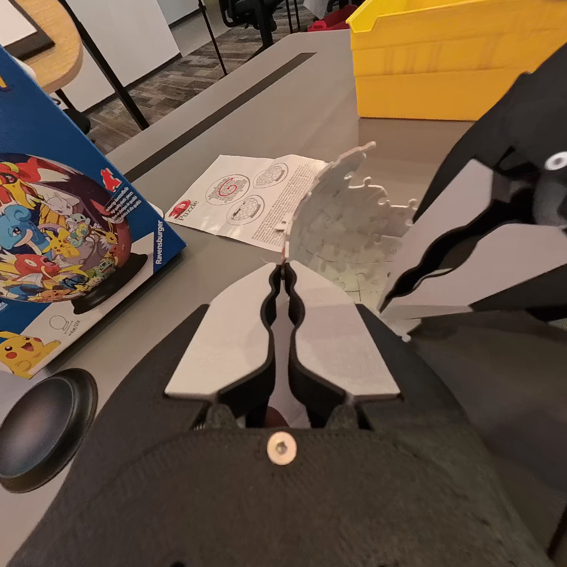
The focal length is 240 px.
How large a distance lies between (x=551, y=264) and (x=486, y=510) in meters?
0.091

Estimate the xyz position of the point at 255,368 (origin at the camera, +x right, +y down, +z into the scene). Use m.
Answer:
(-0.008, 0.025, 0.069)

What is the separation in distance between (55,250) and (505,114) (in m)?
0.311

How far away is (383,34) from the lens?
0.251m

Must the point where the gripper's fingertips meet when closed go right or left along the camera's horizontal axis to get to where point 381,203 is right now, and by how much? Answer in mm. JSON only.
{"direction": "right", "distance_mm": 74}

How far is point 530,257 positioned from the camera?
94 millimetres

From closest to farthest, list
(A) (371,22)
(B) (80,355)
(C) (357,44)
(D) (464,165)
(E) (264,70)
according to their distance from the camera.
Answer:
(D) (464,165)
(B) (80,355)
(C) (357,44)
(A) (371,22)
(E) (264,70)

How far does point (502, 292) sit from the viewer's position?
101mm

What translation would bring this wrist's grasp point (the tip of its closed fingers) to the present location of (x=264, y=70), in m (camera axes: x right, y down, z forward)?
(-0.043, -0.475, 0.399)

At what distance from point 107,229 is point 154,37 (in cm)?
487.4

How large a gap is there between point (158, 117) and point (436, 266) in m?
3.402

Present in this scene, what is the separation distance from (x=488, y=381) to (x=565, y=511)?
61 mm

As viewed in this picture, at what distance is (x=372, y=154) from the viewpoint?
0.964 feet

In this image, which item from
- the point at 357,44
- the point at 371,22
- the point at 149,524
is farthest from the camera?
the point at 371,22

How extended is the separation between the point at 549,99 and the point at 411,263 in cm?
8.1

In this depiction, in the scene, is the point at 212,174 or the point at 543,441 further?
the point at 212,174

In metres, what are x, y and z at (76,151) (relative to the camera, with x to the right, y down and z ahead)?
(-0.166, -0.106, 0.191)

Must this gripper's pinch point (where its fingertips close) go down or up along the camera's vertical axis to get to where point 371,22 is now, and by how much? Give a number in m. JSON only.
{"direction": "up", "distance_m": 0.312}

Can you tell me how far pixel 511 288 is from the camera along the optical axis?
9.8 cm

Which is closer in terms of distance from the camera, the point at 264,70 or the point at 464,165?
the point at 464,165

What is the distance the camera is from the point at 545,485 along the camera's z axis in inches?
4.77

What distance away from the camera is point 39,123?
17.4 cm

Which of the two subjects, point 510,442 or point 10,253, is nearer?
point 510,442

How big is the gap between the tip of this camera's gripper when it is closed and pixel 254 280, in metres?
0.037

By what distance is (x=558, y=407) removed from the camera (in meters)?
0.135

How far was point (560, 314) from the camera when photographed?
109mm

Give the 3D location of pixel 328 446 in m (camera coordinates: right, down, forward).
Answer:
(0.009, 0.034, 0.049)
